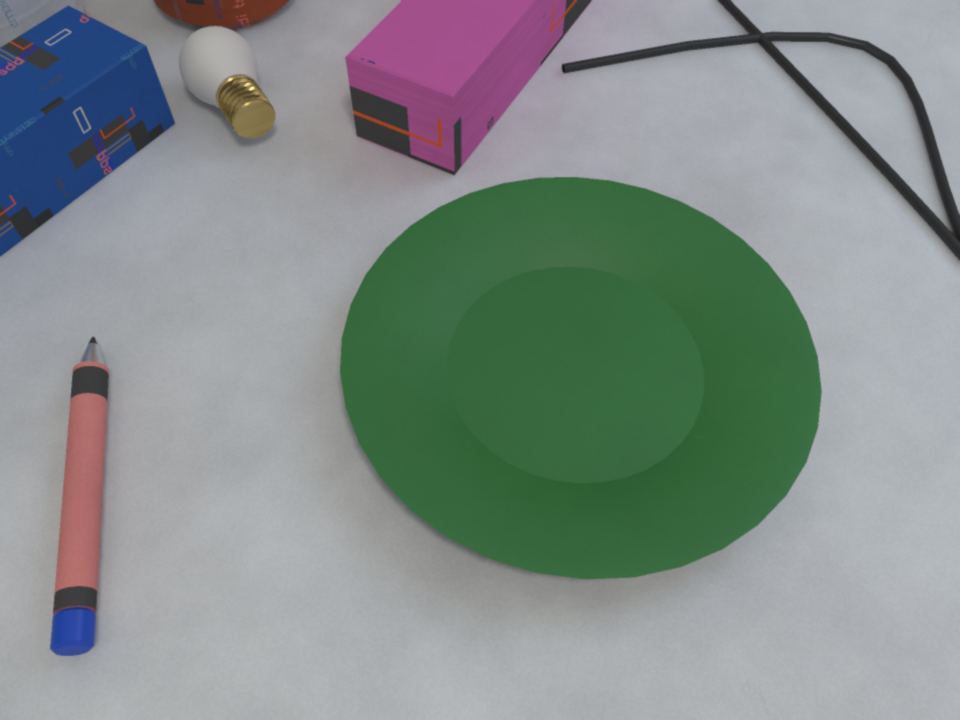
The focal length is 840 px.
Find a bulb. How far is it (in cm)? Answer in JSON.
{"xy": [227, 79], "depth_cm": 30.6}
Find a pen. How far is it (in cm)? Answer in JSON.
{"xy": [81, 508], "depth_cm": 22.7}
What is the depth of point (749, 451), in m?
0.24
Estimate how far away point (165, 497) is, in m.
0.24
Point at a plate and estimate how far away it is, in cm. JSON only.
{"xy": [580, 378], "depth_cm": 25.8}
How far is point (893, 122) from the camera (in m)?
0.33
